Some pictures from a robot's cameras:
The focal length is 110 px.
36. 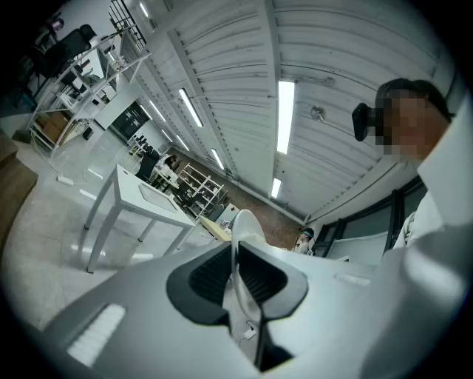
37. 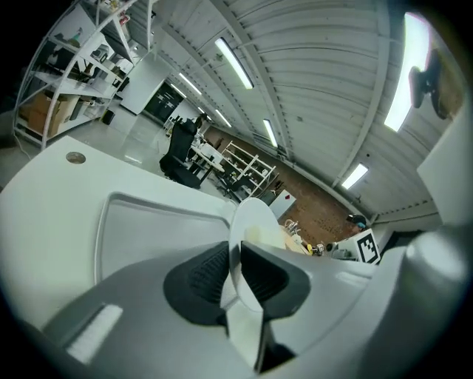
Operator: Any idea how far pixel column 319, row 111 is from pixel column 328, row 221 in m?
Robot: It comes to 2.89 metres.
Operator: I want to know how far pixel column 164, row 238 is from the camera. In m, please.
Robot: 0.17 metres from the camera.
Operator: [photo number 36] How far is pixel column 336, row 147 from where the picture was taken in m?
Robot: Pixel column 336, row 147 sits about 1.24 metres away.
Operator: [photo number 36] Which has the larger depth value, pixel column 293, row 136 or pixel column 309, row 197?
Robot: The farther one is pixel column 309, row 197.
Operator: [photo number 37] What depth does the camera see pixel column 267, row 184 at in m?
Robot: Somewhere near 3.71 metres.
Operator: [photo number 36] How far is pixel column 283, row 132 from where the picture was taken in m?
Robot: Around 1.35 metres.
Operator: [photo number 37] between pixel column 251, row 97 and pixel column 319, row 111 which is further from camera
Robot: Farther: pixel column 251, row 97
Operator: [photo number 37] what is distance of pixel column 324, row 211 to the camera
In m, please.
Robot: Depth: 2.76 metres.
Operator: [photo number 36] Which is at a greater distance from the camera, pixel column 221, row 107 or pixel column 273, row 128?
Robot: I'd go with pixel column 221, row 107.
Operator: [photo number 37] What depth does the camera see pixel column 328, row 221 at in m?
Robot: 2.64 metres from the camera.
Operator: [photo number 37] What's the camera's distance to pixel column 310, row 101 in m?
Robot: I'd estimate 1.36 metres.
